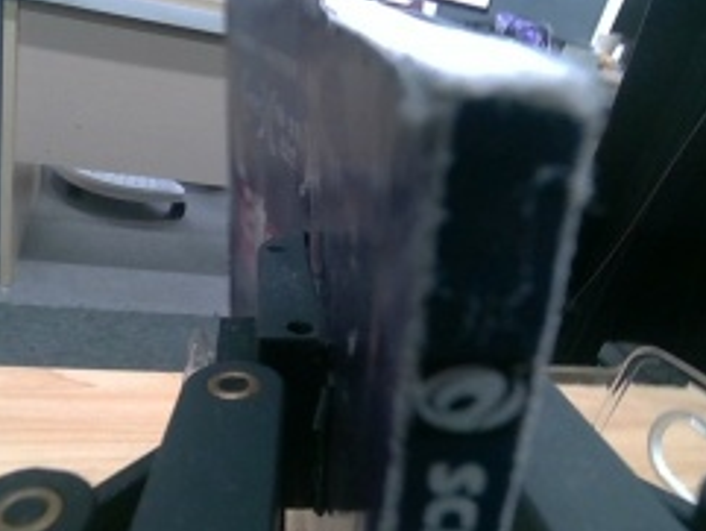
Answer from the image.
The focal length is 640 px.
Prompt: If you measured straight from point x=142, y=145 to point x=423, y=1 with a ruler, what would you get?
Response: Roughly 0.88 m.

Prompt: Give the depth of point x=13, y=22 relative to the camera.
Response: Roughly 1.17 m.

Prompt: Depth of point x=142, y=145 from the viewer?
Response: Roughly 1.40 m.

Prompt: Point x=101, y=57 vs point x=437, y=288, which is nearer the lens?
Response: Point x=437, y=288.

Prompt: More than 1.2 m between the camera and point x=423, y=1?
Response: Yes.

